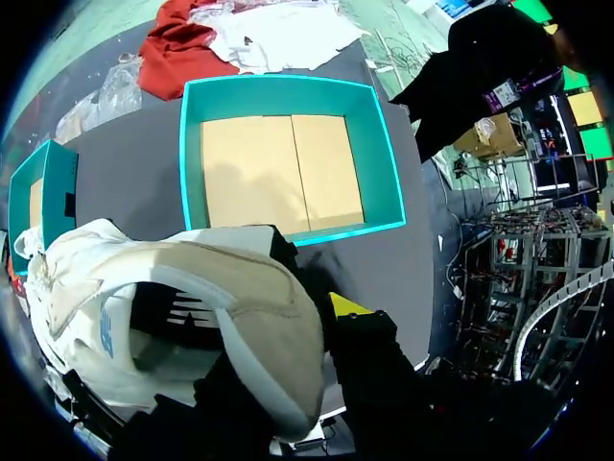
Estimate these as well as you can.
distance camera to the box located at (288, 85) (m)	0.322
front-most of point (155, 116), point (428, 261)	point (155, 116)
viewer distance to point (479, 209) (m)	2.067
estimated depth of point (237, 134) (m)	0.392
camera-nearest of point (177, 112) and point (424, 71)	point (177, 112)
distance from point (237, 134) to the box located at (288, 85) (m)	0.152
